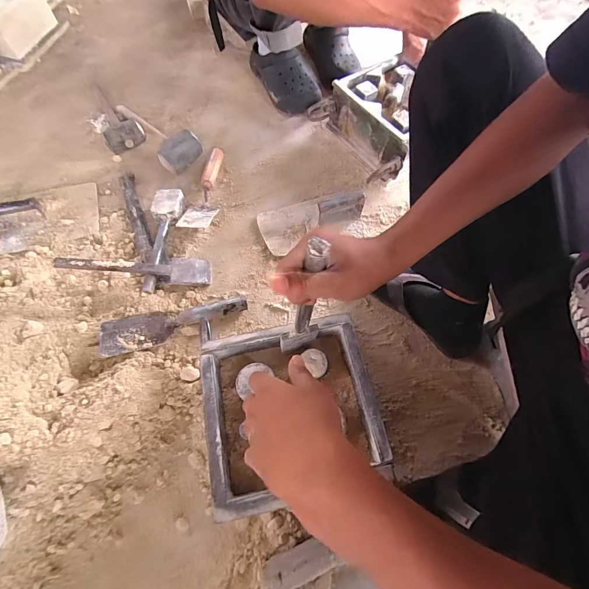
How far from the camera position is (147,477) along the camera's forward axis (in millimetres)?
533

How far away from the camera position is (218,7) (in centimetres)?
80.1

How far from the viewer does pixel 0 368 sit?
51.8cm

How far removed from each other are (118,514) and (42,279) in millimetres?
458

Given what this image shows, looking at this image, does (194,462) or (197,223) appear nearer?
(194,462)

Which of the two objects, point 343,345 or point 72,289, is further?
point 72,289

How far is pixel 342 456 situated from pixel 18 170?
96.6cm

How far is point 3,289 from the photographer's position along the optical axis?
0.603 m

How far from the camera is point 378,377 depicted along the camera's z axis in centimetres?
60.9

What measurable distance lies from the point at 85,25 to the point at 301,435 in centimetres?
132.0

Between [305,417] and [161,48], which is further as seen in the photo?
[161,48]

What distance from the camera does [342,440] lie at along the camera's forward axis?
0.703 ft

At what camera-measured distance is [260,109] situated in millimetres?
865

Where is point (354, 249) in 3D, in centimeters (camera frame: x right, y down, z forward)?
(5.5, -4.2, 30.1)

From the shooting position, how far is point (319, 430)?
22.1cm

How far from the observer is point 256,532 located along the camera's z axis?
1.644ft

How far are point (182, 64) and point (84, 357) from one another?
0.837m

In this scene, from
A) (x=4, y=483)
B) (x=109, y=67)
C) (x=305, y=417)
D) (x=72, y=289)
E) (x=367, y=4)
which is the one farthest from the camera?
(x=109, y=67)

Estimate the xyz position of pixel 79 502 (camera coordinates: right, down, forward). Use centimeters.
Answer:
(-32.7, 31.6, 49.5)

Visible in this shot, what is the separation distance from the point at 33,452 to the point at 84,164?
649mm

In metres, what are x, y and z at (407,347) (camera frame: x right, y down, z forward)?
(0.222, 0.103, 0.636)

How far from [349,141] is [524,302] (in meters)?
0.623

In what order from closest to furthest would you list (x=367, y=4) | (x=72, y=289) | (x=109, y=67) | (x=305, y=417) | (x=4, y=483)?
(x=305, y=417)
(x=4, y=483)
(x=367, y=4)
(x=72, y=289)
(x=109, y=67)
